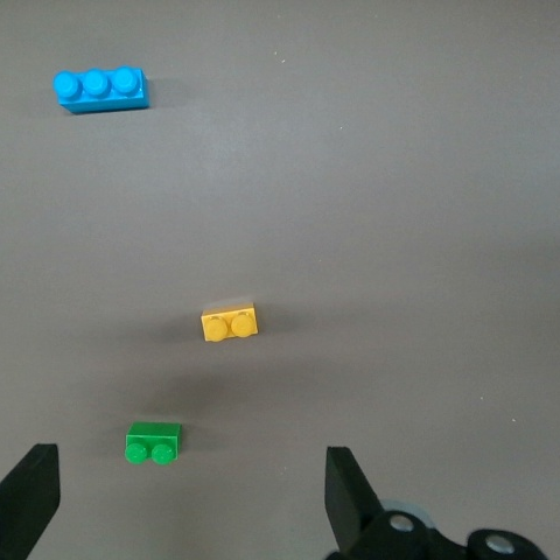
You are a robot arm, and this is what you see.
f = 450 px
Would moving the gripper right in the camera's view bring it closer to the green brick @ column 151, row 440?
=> no
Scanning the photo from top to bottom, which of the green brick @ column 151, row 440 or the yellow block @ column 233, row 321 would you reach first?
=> the yellow block
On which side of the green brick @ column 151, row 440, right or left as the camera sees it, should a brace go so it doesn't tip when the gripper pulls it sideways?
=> right
